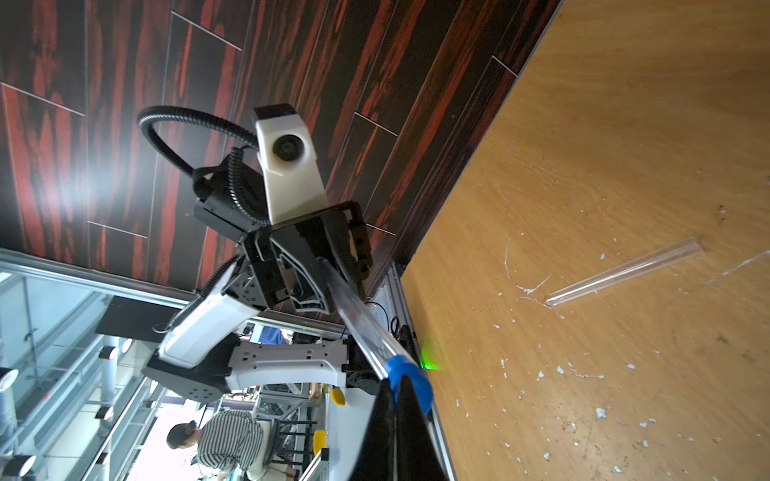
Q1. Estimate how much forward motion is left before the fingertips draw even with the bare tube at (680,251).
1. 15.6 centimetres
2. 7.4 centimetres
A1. 1

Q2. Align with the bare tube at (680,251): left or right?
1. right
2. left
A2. 1

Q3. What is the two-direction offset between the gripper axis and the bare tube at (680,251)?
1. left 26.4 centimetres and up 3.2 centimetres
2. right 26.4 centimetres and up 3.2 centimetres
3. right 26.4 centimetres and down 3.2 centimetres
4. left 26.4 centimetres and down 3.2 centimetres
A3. 3

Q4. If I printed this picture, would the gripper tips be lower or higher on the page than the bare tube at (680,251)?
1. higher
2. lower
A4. 2

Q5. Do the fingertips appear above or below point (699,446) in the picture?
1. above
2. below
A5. 1

